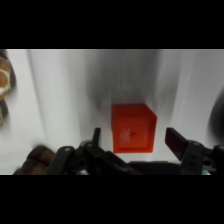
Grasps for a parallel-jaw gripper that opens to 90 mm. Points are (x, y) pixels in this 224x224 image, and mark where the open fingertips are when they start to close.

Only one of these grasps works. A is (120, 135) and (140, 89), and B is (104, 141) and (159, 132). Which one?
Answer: B

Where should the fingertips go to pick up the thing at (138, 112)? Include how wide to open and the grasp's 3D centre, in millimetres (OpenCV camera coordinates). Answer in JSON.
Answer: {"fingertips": [[102, 127], [159, 126]], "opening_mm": 88, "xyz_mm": [29, 23, 186]}

